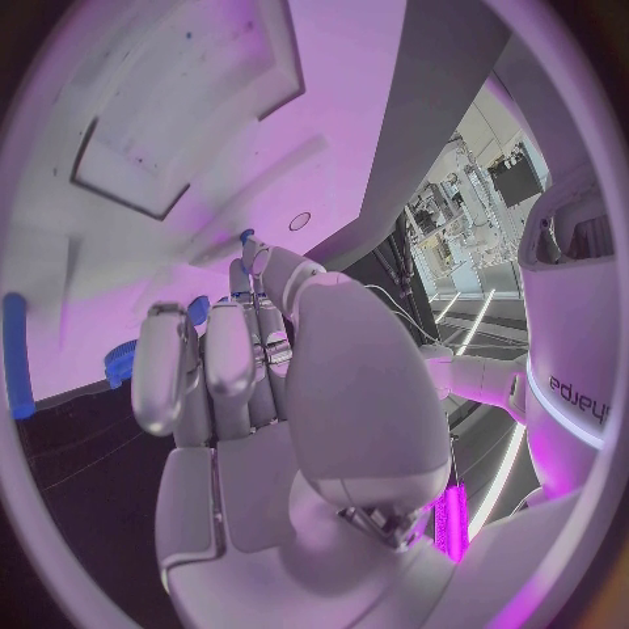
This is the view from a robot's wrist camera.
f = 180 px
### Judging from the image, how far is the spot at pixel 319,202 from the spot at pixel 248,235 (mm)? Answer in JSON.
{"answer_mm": 68}

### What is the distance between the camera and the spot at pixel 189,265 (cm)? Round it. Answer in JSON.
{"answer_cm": 11}

